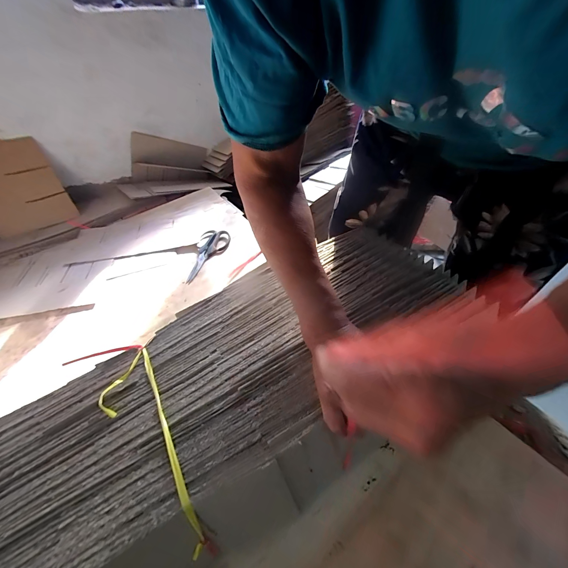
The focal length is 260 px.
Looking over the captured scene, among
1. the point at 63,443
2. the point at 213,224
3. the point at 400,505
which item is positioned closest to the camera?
the point at 63,443

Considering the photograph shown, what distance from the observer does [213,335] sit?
0.366m

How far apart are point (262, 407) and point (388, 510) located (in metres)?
0.212

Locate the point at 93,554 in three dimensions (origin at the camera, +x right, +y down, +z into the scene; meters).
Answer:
(-0.159, 0.226, 0.221)

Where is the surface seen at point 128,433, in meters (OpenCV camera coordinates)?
(-0.170, 0.164, 0.290)

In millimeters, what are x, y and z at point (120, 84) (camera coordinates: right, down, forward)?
(-515, -626, 832)

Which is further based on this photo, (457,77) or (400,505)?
(400,505)

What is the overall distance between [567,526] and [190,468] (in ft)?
1.396

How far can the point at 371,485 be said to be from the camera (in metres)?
0.344

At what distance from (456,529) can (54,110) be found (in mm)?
1269

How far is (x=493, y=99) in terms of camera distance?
0.180m

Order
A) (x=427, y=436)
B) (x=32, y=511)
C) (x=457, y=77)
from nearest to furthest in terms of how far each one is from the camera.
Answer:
(x=427, y=436) < (x=457, y=77) < (x=32, y=511)

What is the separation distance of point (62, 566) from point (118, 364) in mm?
183

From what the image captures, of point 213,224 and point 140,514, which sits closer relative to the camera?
point 140,514

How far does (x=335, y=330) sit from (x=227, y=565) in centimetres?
29.6

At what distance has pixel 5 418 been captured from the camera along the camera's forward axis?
1.008 ft

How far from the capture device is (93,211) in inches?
32.96

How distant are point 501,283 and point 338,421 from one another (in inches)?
12.51

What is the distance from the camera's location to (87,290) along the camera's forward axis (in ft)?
2.006

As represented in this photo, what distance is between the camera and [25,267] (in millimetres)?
664

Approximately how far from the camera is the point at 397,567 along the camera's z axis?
0.295 meters

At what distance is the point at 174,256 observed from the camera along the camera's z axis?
67.8cm

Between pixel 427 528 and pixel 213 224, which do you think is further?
pixel 213 224
